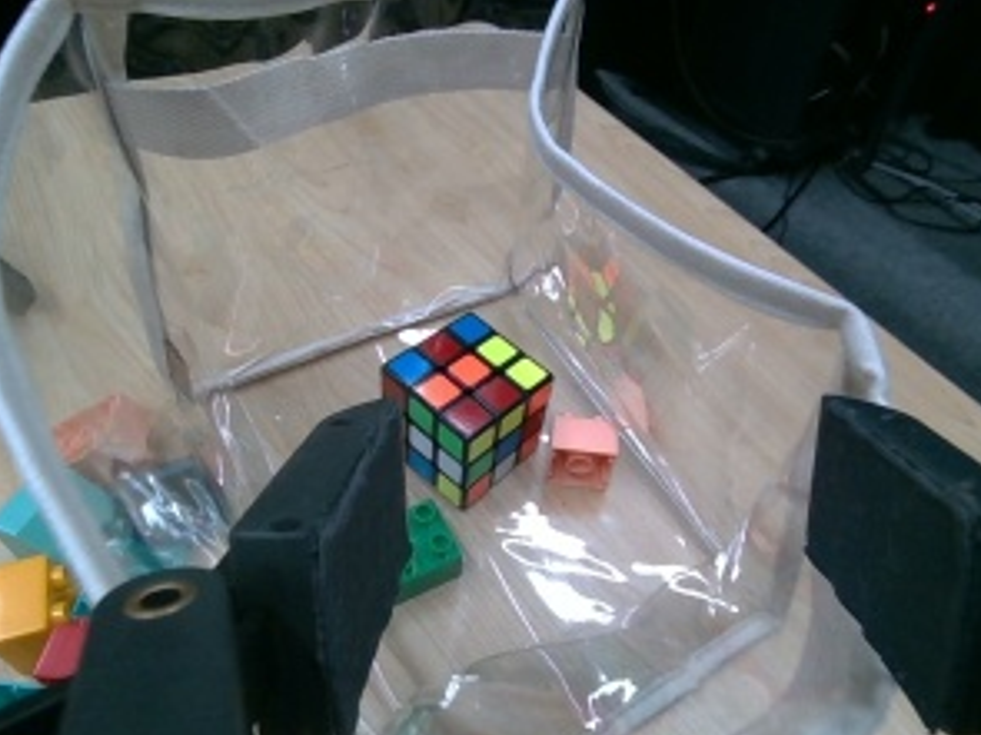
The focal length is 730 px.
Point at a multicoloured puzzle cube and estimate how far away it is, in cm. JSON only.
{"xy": [467, 387], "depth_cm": 31.5}
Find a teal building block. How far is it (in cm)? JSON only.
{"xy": [433, 567], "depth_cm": 30.2}
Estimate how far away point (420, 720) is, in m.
0.278
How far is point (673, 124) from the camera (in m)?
1.739
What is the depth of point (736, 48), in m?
1.564
